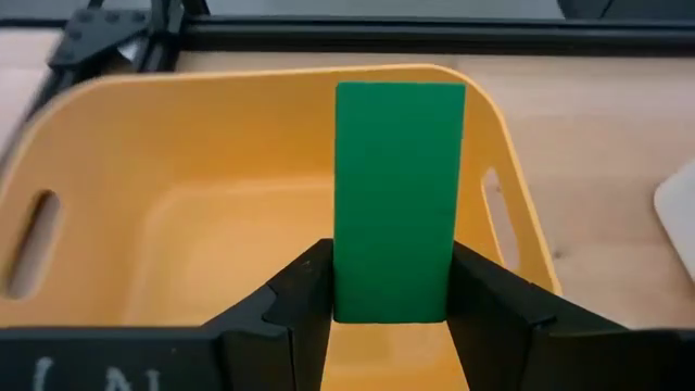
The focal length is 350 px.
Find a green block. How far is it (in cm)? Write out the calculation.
Position in the image: (399, 196)
Endpoints: (396, 322), (400, 82)
Apparent size = √((400 - 396)² + (322 - 82)²) = 240 px
Real size ≈ 6.1 cm
Distance from the camera = focal length · real size / apparent size = 350 · 6.1 / 240 = 8.9 cm
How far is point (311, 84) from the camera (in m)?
0.17
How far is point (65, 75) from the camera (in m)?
0.25
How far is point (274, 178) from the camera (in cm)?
22.2
